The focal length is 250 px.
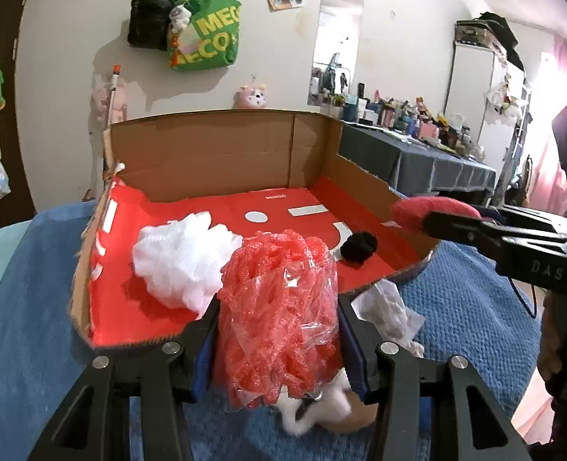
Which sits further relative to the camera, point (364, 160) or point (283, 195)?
point (364, 160)

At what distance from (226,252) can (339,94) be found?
1.415 m

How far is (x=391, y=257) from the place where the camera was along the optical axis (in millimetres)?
300

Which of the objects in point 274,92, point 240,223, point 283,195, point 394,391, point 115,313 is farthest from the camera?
point 274,92

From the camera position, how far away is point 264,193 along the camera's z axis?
1.350 ft

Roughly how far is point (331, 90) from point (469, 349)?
57.89 inches

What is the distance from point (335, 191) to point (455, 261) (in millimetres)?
233

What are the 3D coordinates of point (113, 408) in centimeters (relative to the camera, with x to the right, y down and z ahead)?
(-4.8, 5.0, 4.4)

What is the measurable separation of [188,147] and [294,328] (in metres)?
0.325

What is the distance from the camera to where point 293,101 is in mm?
1266

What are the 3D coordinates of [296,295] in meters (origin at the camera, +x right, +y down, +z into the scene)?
(0.004, 0.021, 0.080)

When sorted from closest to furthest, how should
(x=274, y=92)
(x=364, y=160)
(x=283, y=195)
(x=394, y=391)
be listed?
(x=394, y=391), (x=283, y=195), (x=364, y=160), (x=274, y=92)

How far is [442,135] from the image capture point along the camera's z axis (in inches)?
54.42

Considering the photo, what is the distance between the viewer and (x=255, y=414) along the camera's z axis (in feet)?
0.460

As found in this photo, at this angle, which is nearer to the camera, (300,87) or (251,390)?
(251,390)

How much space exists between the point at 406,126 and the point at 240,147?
140.2cm

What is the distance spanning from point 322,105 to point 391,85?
578 mm

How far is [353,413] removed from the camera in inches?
5.10

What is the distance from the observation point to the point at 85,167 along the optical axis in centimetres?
100.1

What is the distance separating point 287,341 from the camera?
0.071 meters

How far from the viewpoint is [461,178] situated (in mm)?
1125

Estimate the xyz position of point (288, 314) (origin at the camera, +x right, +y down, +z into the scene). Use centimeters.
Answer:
(0.2, 2.7, 7.6)

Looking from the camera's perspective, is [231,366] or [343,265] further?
[343,265]
